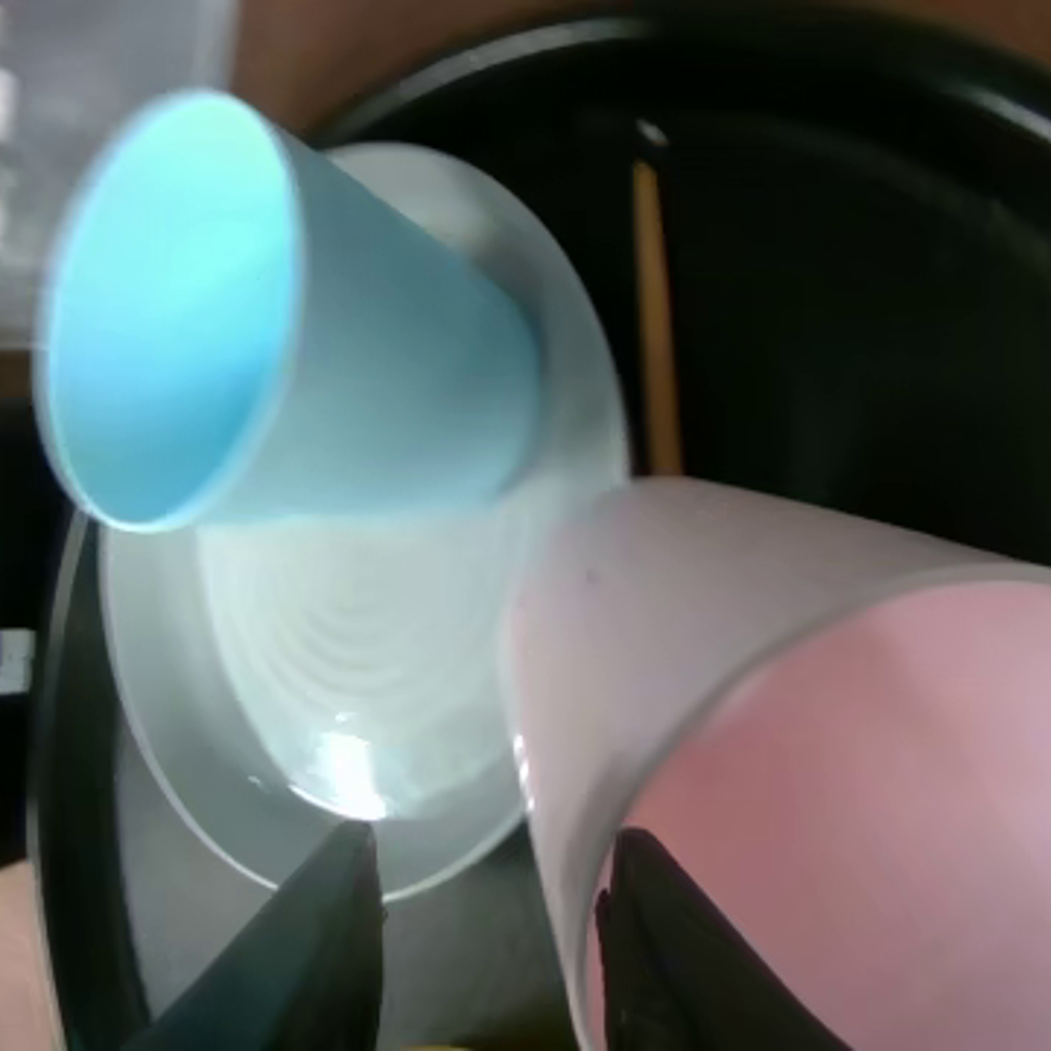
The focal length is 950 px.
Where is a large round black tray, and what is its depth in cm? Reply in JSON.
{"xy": [1029, 354], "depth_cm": 16.3}
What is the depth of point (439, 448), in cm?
19.0
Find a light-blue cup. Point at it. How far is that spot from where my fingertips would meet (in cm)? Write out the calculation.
Where the fingertips would meet: at (483, 871), depth: about 9.5 cm
Light-blue cup: at (290, 360), depth: about 14.5 cm
Forward = object depth - fingertip depth = 14.5 - 9.5 = 5.0 cm
Right of the fingertips: about -3.0 cm
Down from the fingertips: about -6.0 cm
Distance = sqrt(forward^2 + right^2 + down^2) = sqrt(5.0^2 + (-3.0)^2 + (-6.0)^2) = 8.4 cm
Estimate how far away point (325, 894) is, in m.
0.08
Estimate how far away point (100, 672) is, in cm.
33.4
